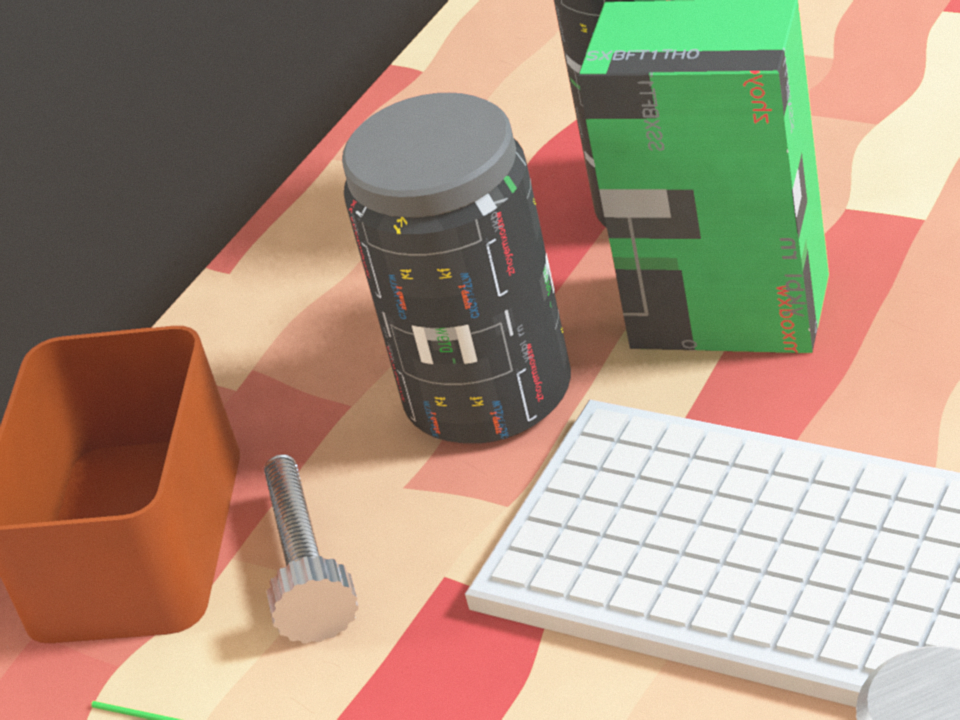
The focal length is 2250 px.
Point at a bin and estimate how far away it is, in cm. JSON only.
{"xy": [107, 464], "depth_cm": 110.8}
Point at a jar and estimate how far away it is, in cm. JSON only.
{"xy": [456, 266], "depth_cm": 99.6}
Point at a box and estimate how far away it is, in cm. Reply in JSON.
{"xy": [708, 173], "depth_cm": 101.9}
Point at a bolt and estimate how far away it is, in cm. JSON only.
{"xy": [307, 578], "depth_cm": 97.1}
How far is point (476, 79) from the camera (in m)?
1.311
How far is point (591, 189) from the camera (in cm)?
117.8
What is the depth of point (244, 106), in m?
1.772
